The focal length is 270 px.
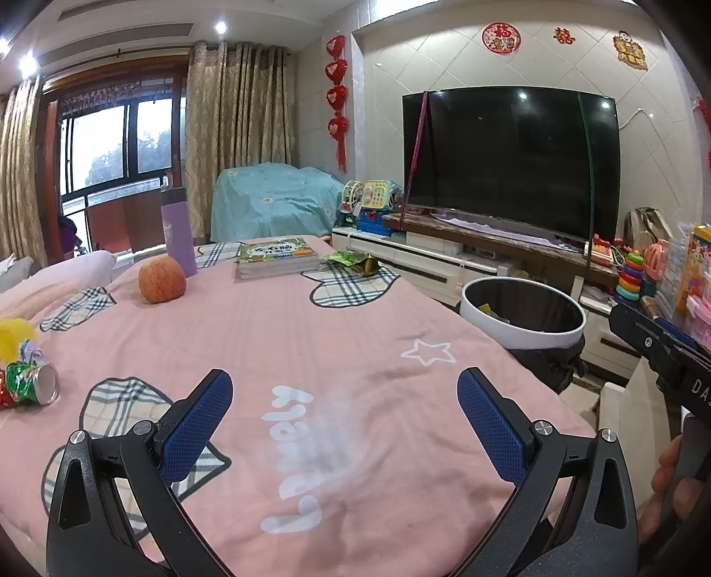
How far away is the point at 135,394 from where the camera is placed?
205mm

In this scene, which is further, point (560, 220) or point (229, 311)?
point (560, 220)

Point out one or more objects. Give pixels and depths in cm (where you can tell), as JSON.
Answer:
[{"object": "purple bottle", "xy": [178, 231], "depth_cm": 48.9}, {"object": "green snack wrapper", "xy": [353, 261], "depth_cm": 53.0}, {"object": "apple", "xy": [160, 278], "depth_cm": 40.2}, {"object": "yellow wrapper", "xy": [16, 337]}, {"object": "pink cloth", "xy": [337, 329], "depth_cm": 34.0}, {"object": "crushed green can", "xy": [33, 381]}]

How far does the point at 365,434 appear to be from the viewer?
190 millimetres

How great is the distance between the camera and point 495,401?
79 millimetres

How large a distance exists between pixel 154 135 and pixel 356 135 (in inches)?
117.43

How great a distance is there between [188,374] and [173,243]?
36.1 cm

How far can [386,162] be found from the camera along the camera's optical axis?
5.965 feet

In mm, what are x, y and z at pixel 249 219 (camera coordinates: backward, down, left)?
(-1773, -494, 640)

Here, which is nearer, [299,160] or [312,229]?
[312,229]

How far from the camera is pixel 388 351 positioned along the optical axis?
293mm

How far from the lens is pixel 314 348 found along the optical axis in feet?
0.992

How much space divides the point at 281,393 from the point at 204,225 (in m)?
2.459

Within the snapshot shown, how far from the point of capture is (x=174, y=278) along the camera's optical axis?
0.423m

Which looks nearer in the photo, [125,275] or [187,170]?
[125,275]

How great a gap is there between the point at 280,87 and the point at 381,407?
9.930 ft

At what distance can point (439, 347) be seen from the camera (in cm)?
29.3

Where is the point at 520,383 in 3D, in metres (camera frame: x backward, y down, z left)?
(-0.223, 0.092, -0.179)
